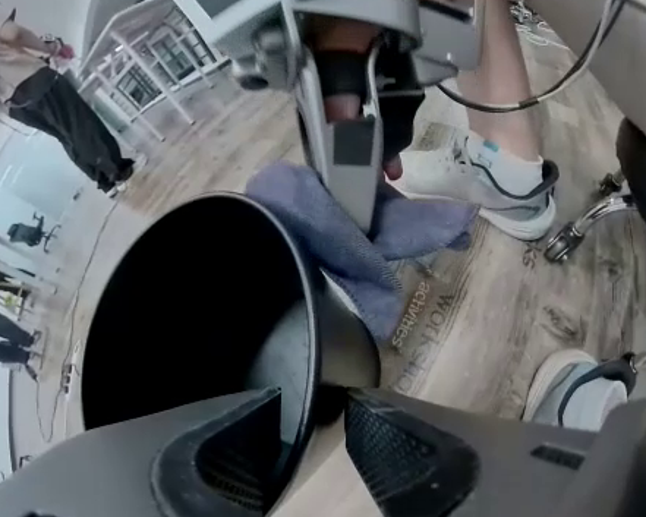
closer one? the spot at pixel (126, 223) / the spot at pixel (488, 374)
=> The nearer one is the spot at pixel (488, 374).
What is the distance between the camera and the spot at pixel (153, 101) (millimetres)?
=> Its depth is about 2791 mm.
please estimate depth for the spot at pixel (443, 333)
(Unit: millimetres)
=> The camera is 277 mm from the spot at pixel (443, 333).
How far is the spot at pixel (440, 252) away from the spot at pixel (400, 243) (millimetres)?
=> It comes to 233 mm.
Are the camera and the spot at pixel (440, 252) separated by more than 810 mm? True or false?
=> false
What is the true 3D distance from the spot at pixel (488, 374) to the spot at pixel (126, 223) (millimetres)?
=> approx 1350 mm
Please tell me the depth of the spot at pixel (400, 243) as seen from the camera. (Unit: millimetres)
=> 139 mm or so.
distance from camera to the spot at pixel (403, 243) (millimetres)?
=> I'd estimate 139 mm.
